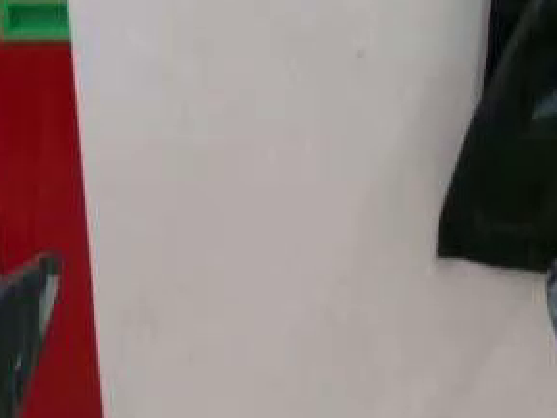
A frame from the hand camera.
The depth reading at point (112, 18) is 23 inches.
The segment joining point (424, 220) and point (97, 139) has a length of 13 inches.
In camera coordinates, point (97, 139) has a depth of 24 inches.
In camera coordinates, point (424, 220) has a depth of 25 inches.
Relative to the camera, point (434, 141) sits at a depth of 24 inches.
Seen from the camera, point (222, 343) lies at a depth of 26 inches.
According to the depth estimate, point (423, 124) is 24 inches from the camera.
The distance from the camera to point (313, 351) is 26 inches.
